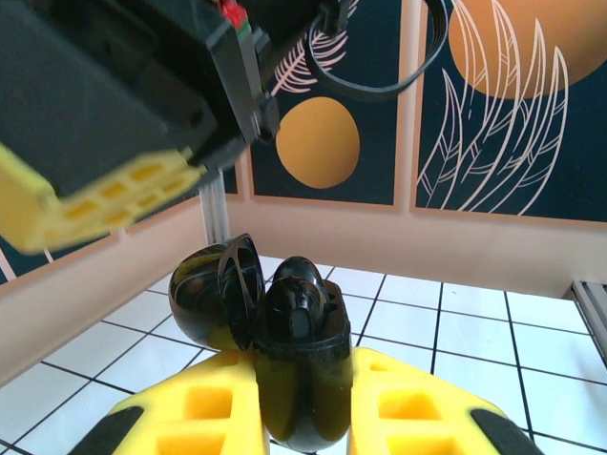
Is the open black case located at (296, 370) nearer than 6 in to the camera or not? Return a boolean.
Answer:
True
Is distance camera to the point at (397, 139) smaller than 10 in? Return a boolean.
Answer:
False
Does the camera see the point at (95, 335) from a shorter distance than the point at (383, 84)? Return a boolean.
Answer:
True
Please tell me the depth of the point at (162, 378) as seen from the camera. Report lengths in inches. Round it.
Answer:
About 19 in
